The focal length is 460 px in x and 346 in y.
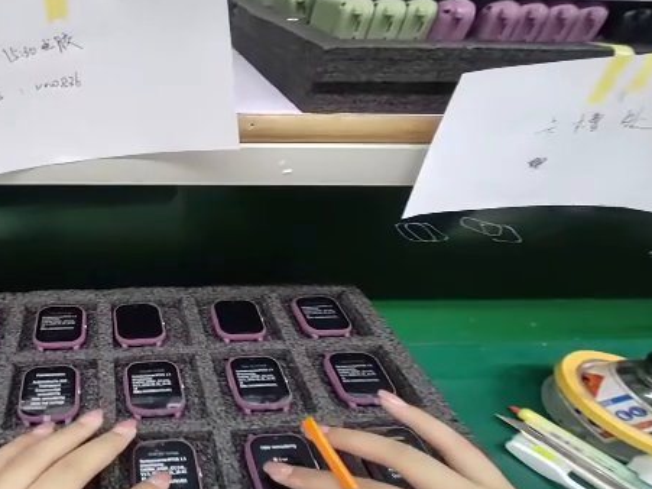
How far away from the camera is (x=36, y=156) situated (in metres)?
0.186

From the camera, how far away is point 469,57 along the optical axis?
236 millimetres

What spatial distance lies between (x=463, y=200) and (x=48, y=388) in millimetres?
284

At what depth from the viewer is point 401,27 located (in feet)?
0.789

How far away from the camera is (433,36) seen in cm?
24.5

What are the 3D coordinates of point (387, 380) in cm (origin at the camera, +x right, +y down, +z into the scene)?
(3.6, 12.4, 35.6)

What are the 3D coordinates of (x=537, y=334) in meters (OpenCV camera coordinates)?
(0.169, 0.105, 0.503)

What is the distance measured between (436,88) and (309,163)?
0.068 m

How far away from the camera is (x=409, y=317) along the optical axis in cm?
48.3

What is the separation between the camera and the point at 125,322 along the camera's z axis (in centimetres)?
37.4

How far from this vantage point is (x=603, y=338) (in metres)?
0.520

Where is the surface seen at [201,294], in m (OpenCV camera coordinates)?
(-0.099, 0.055, 0.375)

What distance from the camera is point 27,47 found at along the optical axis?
0.154 metres

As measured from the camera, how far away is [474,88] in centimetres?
23.6
